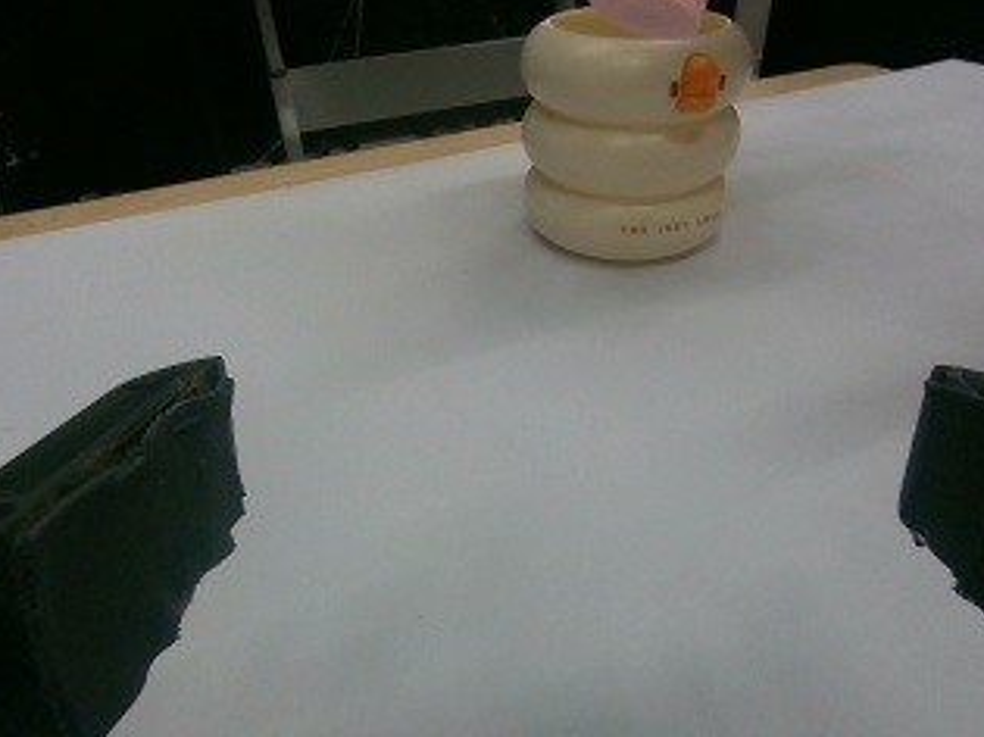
required jaw opening for the cup at (632, 123): 0.10 m.
depth reading for the cup at (632, 123): 0.28 m.
